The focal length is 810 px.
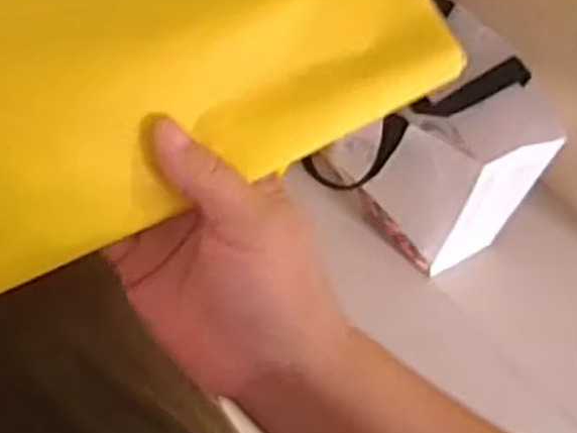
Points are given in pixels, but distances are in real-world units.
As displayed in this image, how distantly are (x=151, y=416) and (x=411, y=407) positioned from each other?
16.9 cm

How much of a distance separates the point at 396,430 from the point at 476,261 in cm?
82.1

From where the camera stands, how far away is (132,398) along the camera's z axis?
17.65 inches

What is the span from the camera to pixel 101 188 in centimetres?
29.7

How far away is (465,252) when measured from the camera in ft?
3.557

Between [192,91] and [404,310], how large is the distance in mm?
828

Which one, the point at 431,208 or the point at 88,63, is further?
the point at 431,208

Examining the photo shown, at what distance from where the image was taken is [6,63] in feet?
0.897

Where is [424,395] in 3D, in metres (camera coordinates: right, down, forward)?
(0.049, 0.068, 0.346)

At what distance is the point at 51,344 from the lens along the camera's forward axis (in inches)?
17.81

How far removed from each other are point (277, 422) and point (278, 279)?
55 mm

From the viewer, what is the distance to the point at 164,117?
30.3 cm

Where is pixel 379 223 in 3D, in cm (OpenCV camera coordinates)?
(10.6, 0.5, 107.8)

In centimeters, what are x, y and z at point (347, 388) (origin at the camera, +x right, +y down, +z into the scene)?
(1.8, 6.1, 31.8)

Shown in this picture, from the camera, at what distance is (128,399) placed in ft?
1.473

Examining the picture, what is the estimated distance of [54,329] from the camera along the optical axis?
449 millimetres

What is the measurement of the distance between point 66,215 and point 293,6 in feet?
0.401

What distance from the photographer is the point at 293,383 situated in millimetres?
315

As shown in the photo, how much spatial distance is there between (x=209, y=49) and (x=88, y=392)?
230mm
